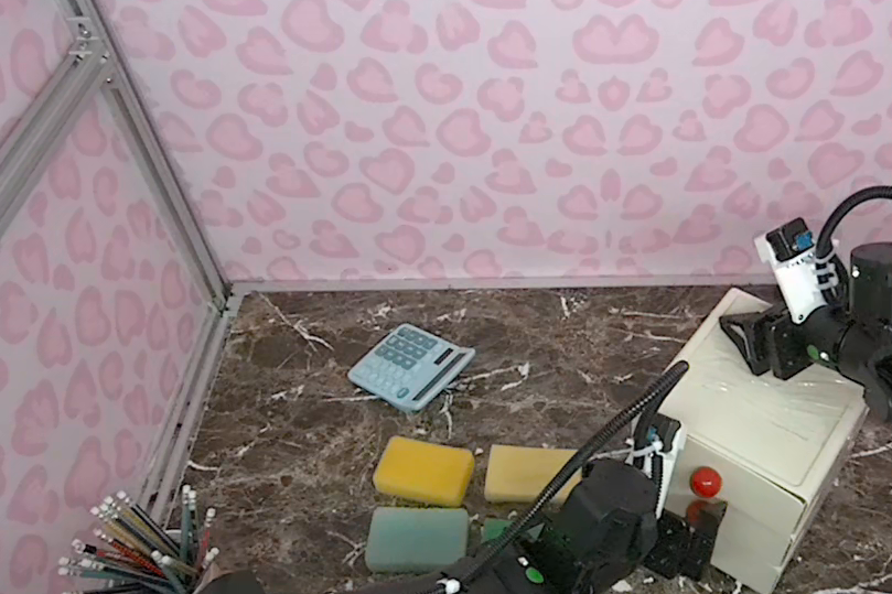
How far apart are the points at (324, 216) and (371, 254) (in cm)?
8.9
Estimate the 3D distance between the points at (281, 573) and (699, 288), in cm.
68.9
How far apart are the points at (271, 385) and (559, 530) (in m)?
0.630
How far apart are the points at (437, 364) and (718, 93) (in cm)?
50.5
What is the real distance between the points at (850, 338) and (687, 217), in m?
0.489
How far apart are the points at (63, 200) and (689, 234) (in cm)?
79.7
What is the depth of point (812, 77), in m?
1.025
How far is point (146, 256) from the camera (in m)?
1.098
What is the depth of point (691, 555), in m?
0.750
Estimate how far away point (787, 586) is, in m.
0.928
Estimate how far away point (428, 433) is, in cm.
106.5
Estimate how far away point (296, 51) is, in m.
0.990
